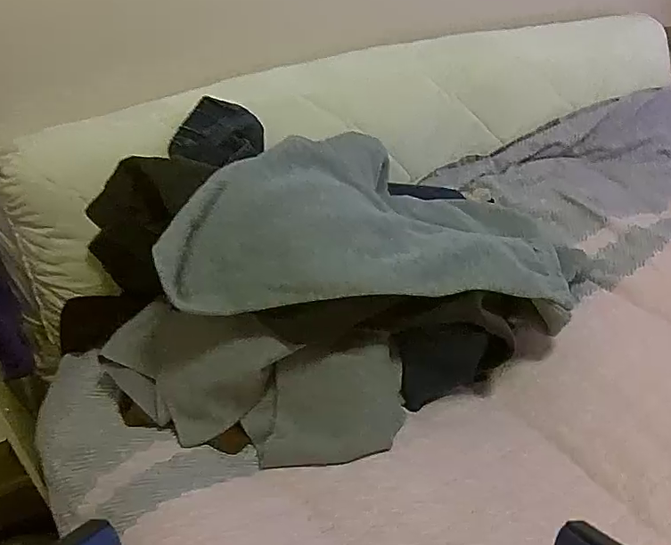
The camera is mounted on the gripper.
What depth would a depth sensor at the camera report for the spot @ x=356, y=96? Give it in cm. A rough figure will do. 106
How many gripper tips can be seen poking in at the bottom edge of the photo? Two gripper tips
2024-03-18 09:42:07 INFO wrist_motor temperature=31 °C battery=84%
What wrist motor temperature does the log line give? The log line gives a wrist motor temperature of 31 °C.
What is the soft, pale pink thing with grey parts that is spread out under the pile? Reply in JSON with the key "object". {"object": "blanket"}
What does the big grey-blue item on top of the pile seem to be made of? It seems to be made of soft fabric.
